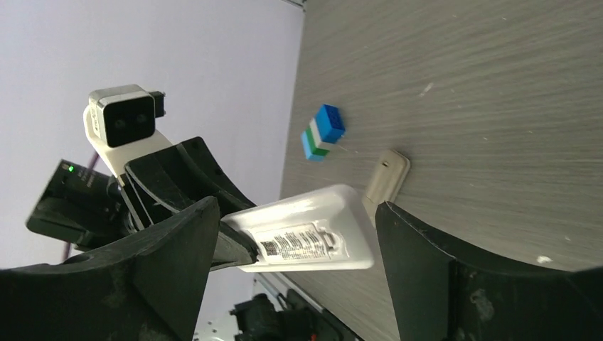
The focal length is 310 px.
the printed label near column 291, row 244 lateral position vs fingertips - Left: 0.004m.
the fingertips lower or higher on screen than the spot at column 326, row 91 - Lower.
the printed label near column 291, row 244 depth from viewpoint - 0.186m.
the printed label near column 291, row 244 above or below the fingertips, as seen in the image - Below.
